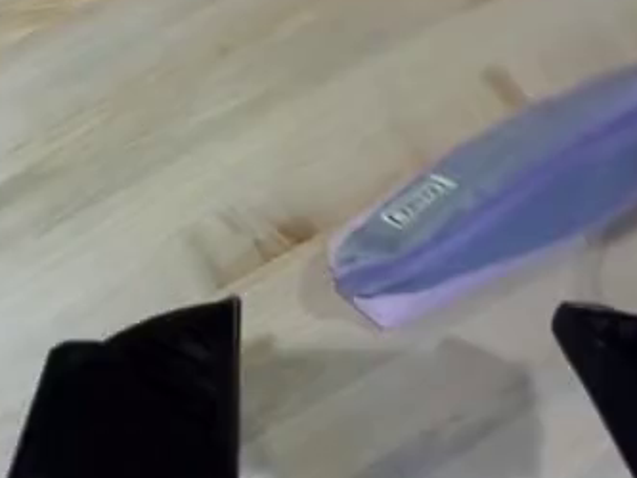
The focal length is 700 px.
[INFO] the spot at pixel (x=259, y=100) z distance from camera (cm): 47.0
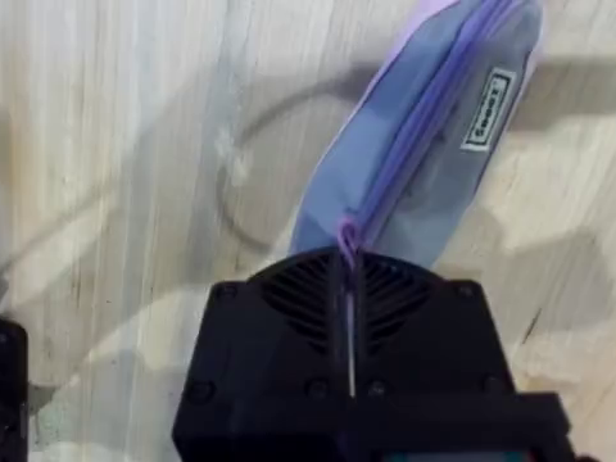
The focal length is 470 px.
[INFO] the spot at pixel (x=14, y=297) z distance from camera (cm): 40.9
